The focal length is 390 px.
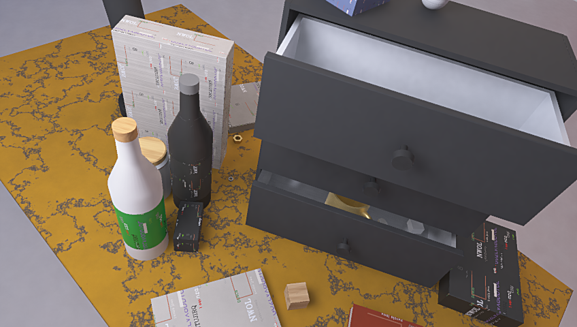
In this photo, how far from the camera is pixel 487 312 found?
0.716 m

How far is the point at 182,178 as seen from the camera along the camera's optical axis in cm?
70.8

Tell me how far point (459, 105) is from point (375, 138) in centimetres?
19.7

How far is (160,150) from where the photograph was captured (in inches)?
28.27

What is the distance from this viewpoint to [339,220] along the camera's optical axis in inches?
27.02

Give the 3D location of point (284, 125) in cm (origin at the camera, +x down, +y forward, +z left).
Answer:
(-4.9, 51.2, 0.6)

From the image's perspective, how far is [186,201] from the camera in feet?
2.456

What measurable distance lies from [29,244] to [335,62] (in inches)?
54.94

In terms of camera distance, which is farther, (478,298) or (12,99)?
(12,99)

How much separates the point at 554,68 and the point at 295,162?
0.386 meters

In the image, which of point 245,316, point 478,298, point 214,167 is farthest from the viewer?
point 214,167

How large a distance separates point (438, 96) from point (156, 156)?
0.484 metres

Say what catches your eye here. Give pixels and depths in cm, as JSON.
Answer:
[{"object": "box", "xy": [486, 277], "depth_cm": 75.2}, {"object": "bottle", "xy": [190, 146], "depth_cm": 64.9}, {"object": "block", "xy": [297, 296], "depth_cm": 67.8}]

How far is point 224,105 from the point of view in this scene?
2.429ft

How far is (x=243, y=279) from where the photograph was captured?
701 mm

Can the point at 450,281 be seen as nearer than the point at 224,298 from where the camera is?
No

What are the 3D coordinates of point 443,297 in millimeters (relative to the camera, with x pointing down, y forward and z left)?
(249, 734, -288)

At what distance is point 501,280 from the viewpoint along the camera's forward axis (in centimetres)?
75.4
